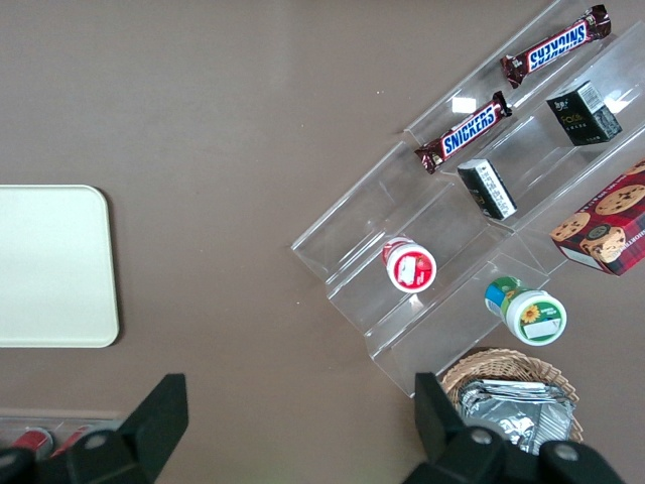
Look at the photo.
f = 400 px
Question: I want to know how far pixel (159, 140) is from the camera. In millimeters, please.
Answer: 598 mm

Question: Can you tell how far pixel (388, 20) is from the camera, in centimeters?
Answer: 56.5 cm

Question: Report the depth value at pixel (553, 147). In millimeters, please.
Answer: 591 mm

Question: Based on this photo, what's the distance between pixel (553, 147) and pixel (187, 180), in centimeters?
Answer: 54.6 cm

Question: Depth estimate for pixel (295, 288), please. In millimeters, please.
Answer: 629 mm

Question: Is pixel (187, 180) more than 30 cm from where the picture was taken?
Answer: yes

